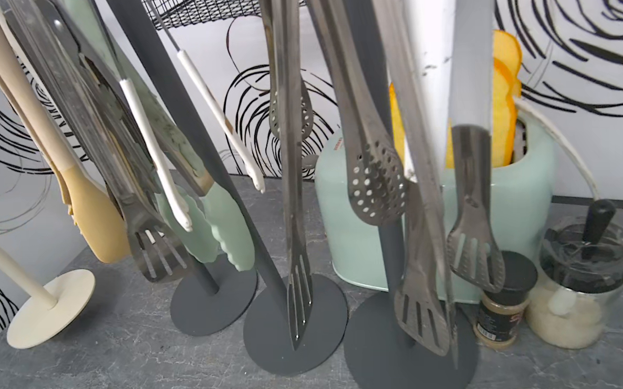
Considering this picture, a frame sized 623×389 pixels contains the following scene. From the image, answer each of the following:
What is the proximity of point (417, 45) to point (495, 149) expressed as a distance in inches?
8.56

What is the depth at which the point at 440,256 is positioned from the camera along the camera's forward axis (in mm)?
163

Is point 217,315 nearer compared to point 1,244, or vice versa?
point 217,315

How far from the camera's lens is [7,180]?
0.647m

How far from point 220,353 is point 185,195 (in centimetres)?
25.7

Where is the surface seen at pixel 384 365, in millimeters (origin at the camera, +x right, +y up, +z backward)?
(78, -174, -368)

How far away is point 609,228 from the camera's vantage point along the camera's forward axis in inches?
11.69

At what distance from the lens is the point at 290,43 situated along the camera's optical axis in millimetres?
147

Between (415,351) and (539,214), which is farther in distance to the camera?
(415,351)

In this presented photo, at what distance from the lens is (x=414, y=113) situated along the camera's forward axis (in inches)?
5.71

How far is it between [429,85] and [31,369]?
0.655m

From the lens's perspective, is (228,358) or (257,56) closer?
(228,358)

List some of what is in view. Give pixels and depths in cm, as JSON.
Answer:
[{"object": "dark racks", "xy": [408, 366], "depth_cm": 36.1}, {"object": "tub", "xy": [528, 186], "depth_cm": 30.2}]

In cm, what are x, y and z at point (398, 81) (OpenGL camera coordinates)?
(3.2, 3.9, -14.0)

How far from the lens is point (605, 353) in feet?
1.088

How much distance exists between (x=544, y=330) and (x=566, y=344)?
0.020 meters

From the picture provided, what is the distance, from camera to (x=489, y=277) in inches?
10.34

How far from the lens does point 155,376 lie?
43.0cm
